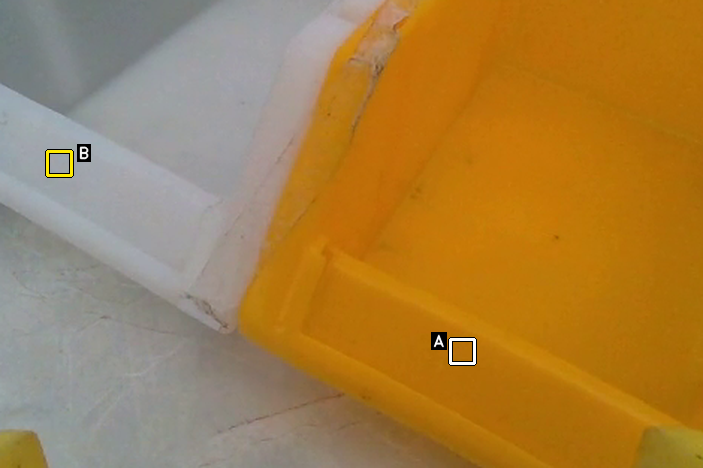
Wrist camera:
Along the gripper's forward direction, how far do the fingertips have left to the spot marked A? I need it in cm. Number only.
3.0
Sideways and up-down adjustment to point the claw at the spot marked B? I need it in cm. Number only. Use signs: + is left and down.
+6.9, -2.5
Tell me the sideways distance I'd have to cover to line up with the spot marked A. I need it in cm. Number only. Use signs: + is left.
-2.6
